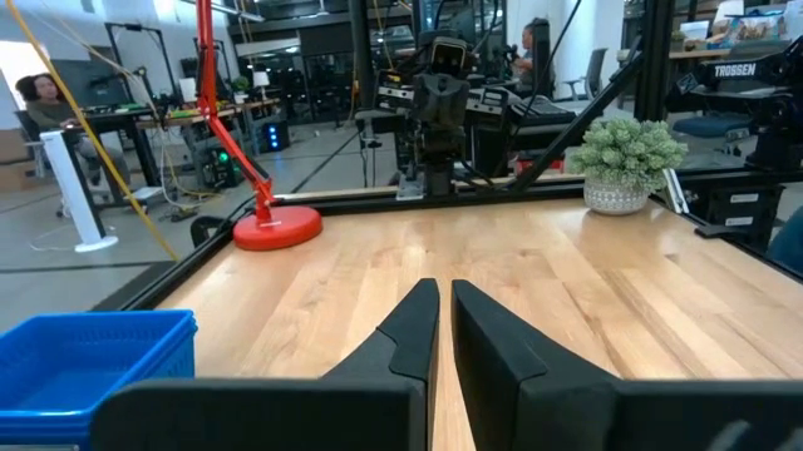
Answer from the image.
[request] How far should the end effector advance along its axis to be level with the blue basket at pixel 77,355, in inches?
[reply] about 7.7in
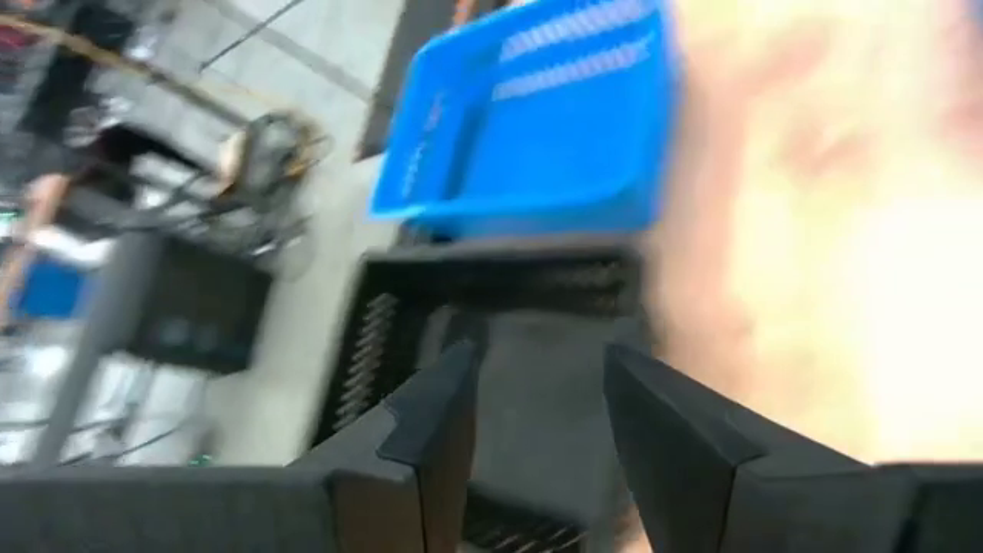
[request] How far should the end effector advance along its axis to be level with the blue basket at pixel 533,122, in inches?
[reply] about 8.0in
